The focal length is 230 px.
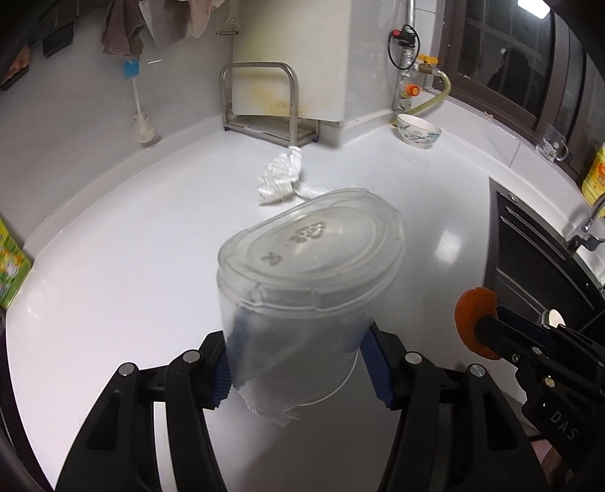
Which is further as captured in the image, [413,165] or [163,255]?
[413,165]

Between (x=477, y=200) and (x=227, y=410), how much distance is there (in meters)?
0.504

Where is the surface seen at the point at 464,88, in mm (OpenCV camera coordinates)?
(501, -512, 443)

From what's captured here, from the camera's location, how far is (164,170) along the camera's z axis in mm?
358

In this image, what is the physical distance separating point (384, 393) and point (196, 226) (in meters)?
0.267

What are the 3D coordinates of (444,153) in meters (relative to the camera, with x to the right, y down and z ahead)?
(0.365, -0.259, 0.477)

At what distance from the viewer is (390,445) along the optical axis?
127mm

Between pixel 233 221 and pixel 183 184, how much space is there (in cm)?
13.8

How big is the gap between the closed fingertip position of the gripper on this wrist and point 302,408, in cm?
8.5

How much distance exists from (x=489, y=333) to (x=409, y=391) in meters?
0.085

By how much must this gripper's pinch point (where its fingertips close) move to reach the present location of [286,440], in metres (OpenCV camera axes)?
(-0.012, 0.104, 0.001)

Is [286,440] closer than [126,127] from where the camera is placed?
Yes

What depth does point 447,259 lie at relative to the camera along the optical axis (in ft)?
0.822

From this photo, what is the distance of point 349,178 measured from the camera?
347 mm

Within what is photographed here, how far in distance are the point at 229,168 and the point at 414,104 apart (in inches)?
20.82

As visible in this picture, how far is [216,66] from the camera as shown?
347 millimetres

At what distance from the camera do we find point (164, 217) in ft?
0.906

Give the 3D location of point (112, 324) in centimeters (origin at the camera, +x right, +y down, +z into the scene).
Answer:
(-19.9, 7.4, 17.3)

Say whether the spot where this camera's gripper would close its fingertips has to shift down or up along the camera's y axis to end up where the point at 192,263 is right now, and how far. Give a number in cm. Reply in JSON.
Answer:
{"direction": "up", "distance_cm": 2.5}

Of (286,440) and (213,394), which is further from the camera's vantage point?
(286,440)

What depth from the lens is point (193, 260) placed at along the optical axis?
0.766ft

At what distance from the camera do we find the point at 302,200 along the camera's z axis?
0.996 feet

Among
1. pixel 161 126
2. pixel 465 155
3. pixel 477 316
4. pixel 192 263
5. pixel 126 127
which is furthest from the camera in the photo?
pixel 465 155

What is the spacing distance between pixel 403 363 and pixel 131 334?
0.229 metres

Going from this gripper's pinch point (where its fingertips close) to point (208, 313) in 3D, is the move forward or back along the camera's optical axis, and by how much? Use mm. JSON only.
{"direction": "forward", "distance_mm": 65}

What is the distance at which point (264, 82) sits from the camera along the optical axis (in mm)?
336

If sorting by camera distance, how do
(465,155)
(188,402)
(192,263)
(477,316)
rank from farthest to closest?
(465,155) → (192,263) → (477,316) → (188,402)
